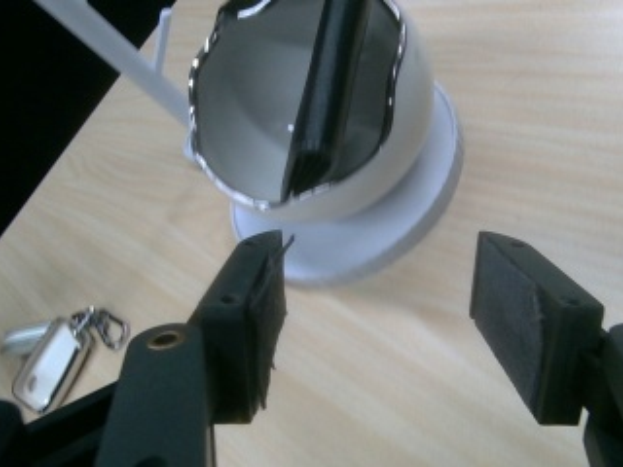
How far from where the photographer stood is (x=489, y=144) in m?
0.25

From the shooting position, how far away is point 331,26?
6.68 inches

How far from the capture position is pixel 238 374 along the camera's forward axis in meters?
0.07

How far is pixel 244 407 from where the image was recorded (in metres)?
0.08

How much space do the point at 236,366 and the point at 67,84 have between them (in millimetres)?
647

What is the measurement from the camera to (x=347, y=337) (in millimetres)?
238

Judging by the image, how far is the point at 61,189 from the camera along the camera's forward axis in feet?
1.68

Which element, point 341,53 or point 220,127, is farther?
point 220,127

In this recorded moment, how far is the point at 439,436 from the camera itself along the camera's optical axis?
0.19 m

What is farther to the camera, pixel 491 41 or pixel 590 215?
pixel 491 41

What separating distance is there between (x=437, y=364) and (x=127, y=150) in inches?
15.91

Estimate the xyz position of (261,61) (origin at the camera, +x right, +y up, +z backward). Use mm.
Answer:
(-30, 107, -266)

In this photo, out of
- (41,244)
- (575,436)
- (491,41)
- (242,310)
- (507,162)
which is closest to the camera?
(242,310)

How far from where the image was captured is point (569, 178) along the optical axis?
0.699 feet

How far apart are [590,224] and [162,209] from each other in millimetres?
331

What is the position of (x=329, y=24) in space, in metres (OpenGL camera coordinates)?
(0.008, 0.085, -0.170)

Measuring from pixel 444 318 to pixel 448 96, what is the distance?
0.500 ft

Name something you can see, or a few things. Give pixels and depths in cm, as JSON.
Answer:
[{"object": "fob", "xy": [49, 359], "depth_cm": 34.3}, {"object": "white bowl", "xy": [250, 125], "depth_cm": 28.2}]
